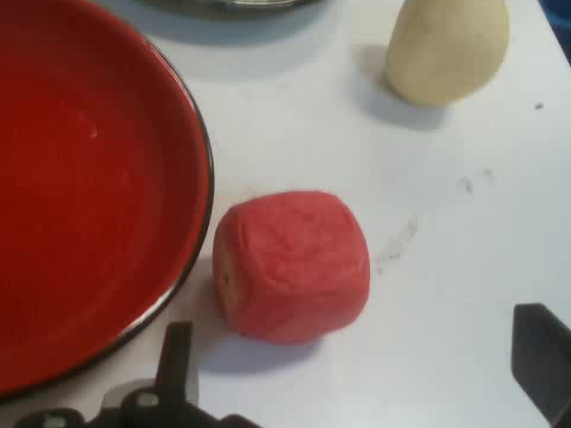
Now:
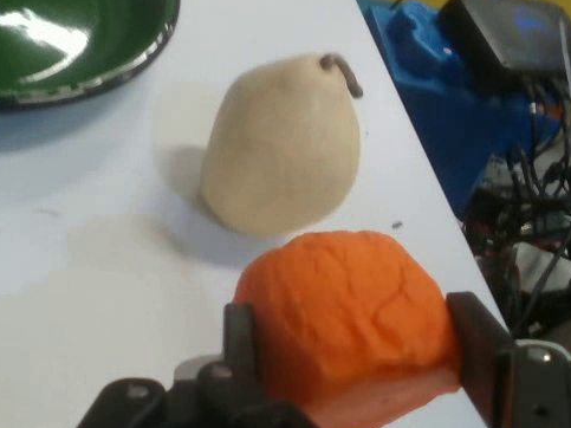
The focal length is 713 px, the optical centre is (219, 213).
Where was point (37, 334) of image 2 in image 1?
[281, 156]
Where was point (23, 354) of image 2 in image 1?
[274, 166]
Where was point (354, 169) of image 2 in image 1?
[505, 45]
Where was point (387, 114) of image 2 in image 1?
[532, 23]
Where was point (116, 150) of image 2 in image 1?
[321, 46]
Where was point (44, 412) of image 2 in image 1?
hidden
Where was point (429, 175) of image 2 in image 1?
[568, 70]
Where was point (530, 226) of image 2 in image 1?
out of view
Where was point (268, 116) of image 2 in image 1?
[441, 5]
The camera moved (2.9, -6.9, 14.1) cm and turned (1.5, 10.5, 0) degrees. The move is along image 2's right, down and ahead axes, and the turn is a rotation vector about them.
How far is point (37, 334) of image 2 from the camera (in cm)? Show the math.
Match in image 1: (281, 156)
Lens distortion: small
Corrected for the turn = (281, 156) rotated by (-1.5, -10.5, 0) degrees = (150, 175)
Shift in y = 175 - 334 = -159 px
Pixels from centre = 175 - 213 = -38 px
Depth = (focal length × move down - pixels from centre × move ahead) / shift = (713 × (-6.9) - (-38) × 14.1) / (-159) = (-4919.7 - (-535.8)) / (-159) = -4383.9 / (-159) = 27.6 cm
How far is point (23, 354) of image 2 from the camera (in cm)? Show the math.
Match in image 1: (274, 166)
Lens distortion: small
Corrected for the turn = (274, 166) rotated by (-1.5, -10.5, 0) degrees = (143, 185)
Shift in y = 185 - 354 = -169 px
Pixels from centre = 185 - 213 = -28 px
Depth = (focal length × move down - pixels from centre × move ahead) / shift = (713 × (-6.9) - (-28) × 14.1) / (-169) = (-4919.7 - (-394.8)) / (-169) = -4524.9 / (-169) = 26.8 cm
